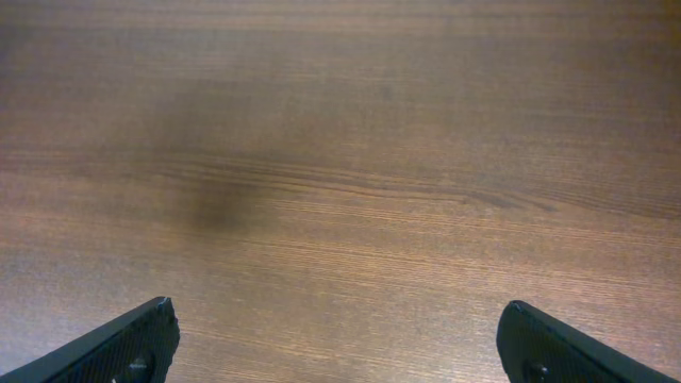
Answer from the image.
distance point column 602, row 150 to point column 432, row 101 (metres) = 0.212
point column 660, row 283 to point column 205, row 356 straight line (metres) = 0.464
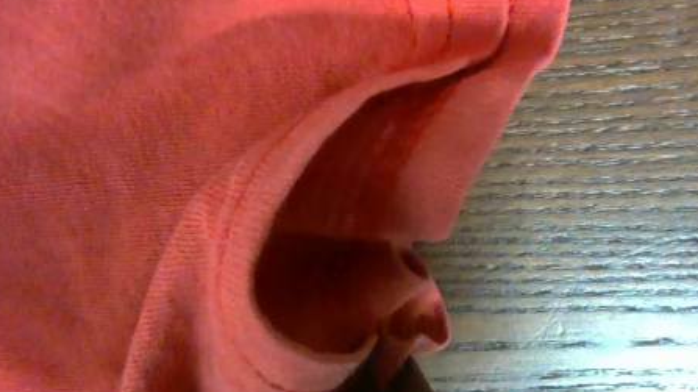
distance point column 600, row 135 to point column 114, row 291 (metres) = 0.098
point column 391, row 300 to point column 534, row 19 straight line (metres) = 0.054
